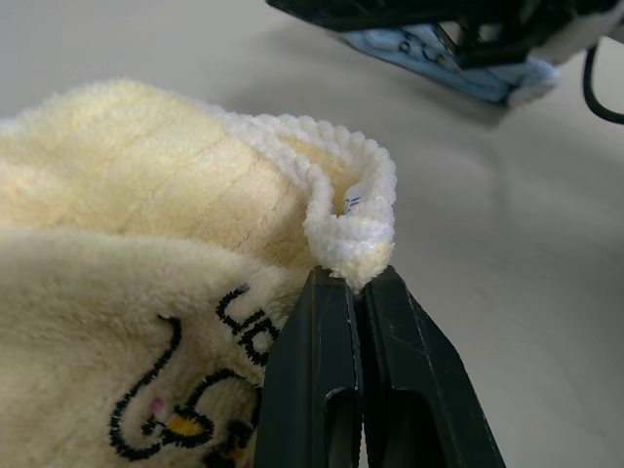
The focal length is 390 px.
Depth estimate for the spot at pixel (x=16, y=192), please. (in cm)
9.2 centimeters from the camera.
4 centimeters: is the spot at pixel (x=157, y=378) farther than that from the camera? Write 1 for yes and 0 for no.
1
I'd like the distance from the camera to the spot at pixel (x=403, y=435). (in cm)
Close to 6.2 centimeters.
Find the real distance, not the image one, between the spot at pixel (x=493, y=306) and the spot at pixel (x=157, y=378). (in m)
Somewhere around 0.139 meters.
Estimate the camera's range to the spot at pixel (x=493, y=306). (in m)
Its depth is about 0.165 meters.
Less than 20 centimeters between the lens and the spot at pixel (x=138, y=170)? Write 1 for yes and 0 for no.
1
